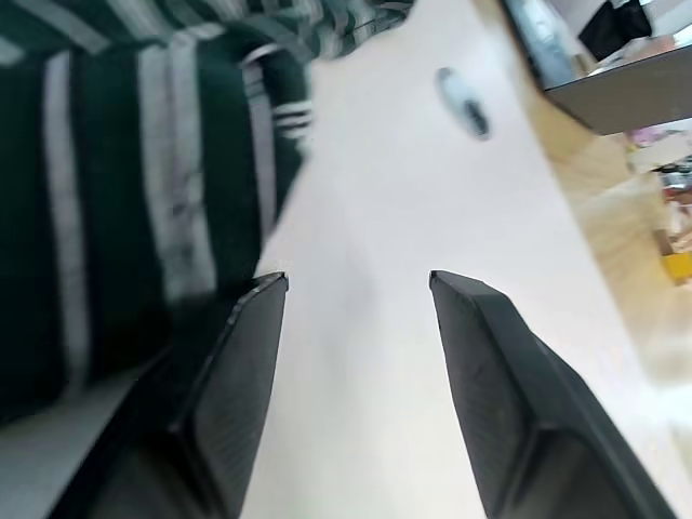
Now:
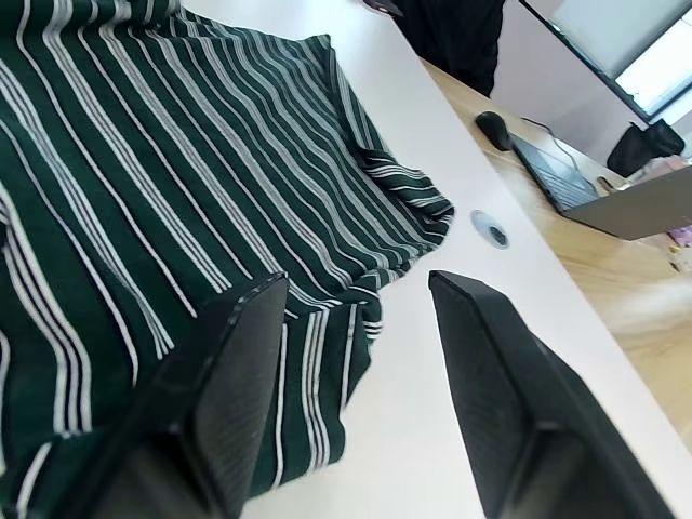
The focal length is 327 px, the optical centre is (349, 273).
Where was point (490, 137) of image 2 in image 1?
out of view
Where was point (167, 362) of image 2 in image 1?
on the gripper
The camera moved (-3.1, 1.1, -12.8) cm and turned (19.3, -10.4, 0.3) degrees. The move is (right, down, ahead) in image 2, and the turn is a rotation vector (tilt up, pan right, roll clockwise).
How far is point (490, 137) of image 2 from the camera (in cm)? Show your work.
Same point in image 1: out of view, so can't triangulate
Depth ≈ 59.0 cm
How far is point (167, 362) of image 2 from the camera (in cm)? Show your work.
Same point in image 1: it moves with the camera, so can't triangulate
Depth ≈ 6.0 cm
